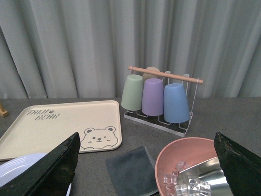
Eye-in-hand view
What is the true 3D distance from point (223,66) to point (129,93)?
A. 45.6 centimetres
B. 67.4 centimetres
A
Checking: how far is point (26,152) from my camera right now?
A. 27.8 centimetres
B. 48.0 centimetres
B
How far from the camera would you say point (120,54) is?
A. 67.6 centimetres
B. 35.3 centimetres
A
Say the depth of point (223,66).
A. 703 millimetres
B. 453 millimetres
A
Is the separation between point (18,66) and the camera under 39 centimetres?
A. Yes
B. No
B
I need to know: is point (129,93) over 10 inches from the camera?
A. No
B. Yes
B
